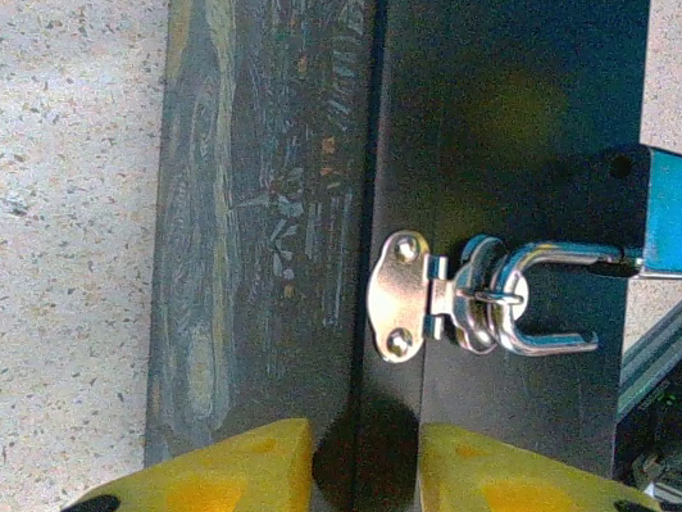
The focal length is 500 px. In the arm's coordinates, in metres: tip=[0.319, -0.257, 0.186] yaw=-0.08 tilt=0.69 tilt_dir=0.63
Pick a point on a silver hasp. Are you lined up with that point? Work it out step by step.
Silver hasp: pixel (407, 295)
Going straight down, the gripper lands at: (364, 447)
Offset right in the picture: about 0.003 m
Offset up in the picture: about 0.029 m
Picture right, in the arm's axes = (cos(yaw), sin(yaw)) = (cos(-0.08), sin(-0.08)) = (0.997, -0.080)
Picture up, in the arm's axes = (-sin(yaw), cos(yaw)) = (0.080, 0.997)
Move = offset right * picture right + offset up * picture up = 0.003 * (0.997, -0.080) + 0.029 * (0.080, 0.997) = (0.005, 0.029) m
Goal = tip + move = (0.319, -0.257) + (0.005, 0.029) = (0.324, -0.228) m
Length of the move = sqrt(0.005^2 + 0.029^2) = 0.029 m
Lined up (within 0.02 m)? 0.029 >= 0.02, so no
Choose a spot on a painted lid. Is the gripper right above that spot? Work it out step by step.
Painted lid: pixel (262, 200)
Going straight down, the gripper lands at: (364, 447)
Offset right in the picture: about -0.005 m
Offset up in the picture: about 0.049 m
Picture right, in the arm's axes = (cos(yaw), sin(yaw)) = (cos(-0.08), sin(-0.08)) = (0.997, -0.080)
Picture up, in the arm's axes = (-sin(yaw), cos(yaw)) = (0.080, 0.997)
Move = offset right * picture right + offset up * picture up = -0.005 * (0.997, -0.080) + 0.049 * (0.080, 0.997) = (-0.001, 0.049) m
Goal = tip + move = (0.319, -0.257) + (-0.001, 0.049) = (0.318, -0.208) m
Length of the move = sqrt((-0.001)^2 + 0.049^2) = 0.049 m
Lined up (within 0.02 m)? 0.049 >= 0.02, so no
